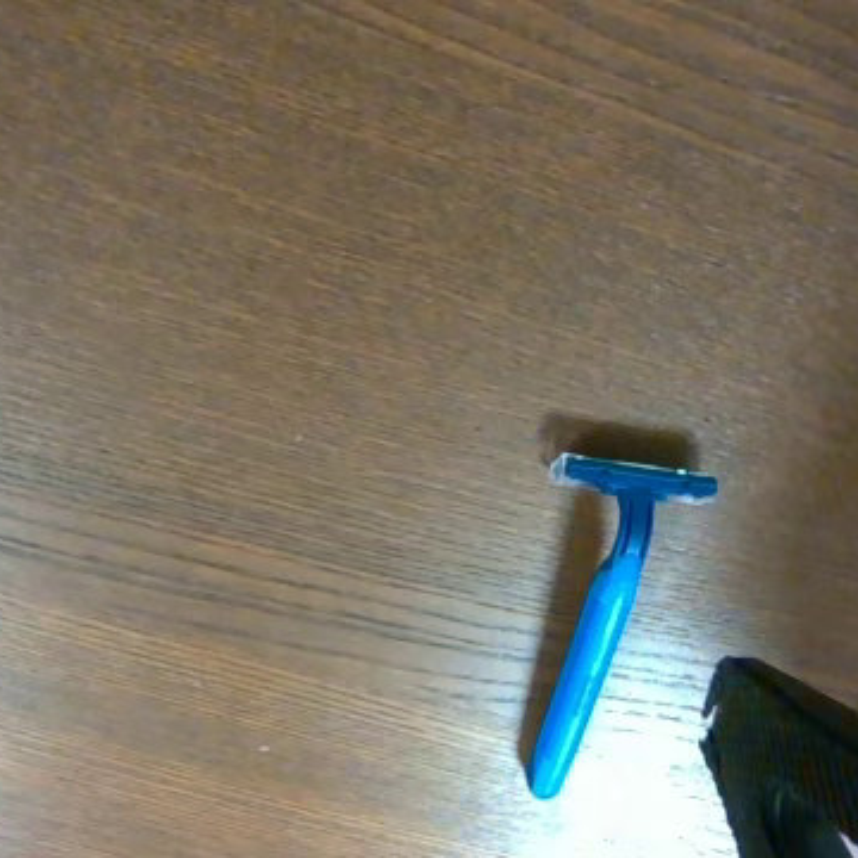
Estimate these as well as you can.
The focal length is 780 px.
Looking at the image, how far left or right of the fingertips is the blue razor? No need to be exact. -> 79 mm right
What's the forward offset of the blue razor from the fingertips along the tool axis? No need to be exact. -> 107 mm
